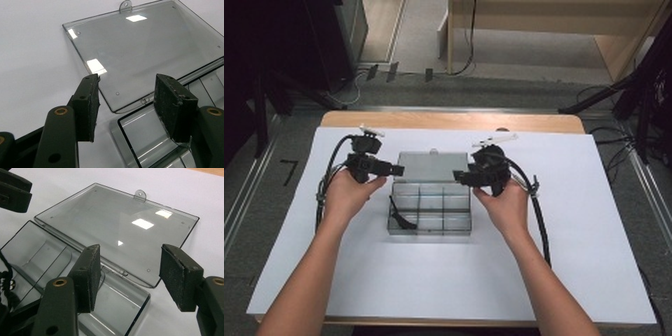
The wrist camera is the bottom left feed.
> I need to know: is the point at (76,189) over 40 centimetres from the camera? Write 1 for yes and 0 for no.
0
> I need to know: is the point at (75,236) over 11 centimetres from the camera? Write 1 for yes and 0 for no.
1
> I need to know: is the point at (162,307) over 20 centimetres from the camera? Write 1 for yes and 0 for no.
0
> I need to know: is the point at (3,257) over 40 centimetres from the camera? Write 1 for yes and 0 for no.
0
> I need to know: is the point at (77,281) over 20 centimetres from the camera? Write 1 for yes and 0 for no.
0
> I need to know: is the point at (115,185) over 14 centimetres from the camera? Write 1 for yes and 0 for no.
1
